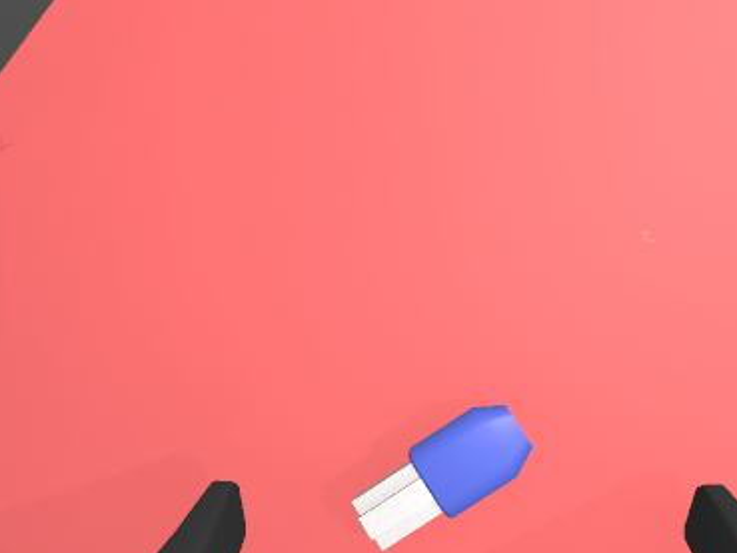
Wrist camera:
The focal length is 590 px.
Please give the horizontal and the vertical move that line up the jaws with the plug at column 444, row 474. In meters, please. 0.005 metres left and 0.008 metres up should do it.
Please give the horizontal and the vertical move that line up the jaws with pixel column 674, row 76. In meters, please. 0.045 metres right and 0.075 metres up should do it.
Please give the horizontal and the vertical move that line up the jaws with pixel column 274, row 84. In meters, please. 0.042 metres left and 0.073 metres up should do it.
how far forward along the approach axis is pixel column 274, row 84 relative to the finger tips
In meters, please. 0.056 metres more.
How far does the TCP still need to travel forward to reach the level of pixel column 674, row 76? In meters, please. 0.049 metres or so.
